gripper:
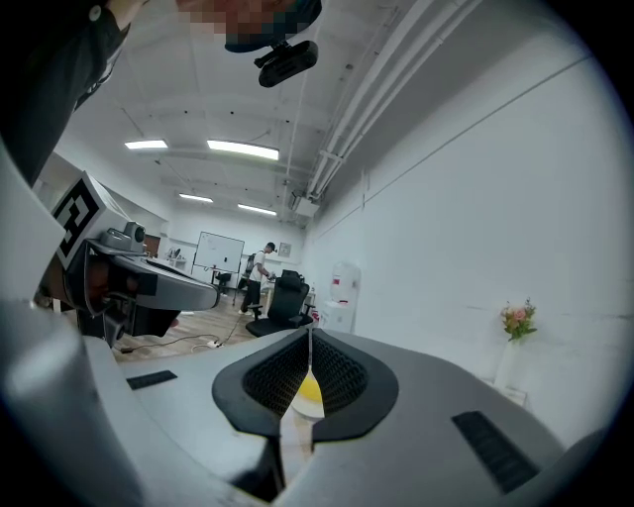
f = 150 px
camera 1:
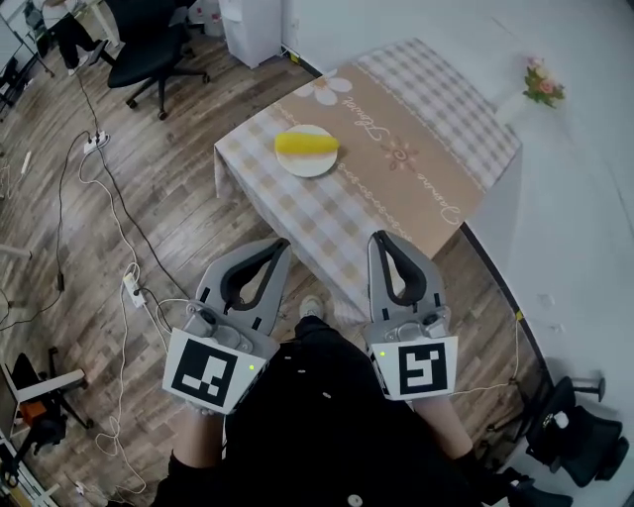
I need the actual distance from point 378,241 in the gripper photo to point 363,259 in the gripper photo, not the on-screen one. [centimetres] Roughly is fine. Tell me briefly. Just about 29 centimetres.
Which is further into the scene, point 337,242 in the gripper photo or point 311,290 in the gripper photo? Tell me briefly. Point 311,290 in the gripper photo, it's more distant.
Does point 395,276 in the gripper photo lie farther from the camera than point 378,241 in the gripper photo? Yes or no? No
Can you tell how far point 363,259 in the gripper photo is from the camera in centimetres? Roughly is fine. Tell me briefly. That's 162 centimetres.
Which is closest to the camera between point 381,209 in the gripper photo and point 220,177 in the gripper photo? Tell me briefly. Point 381,209 in the gripper photo is the nearer one.
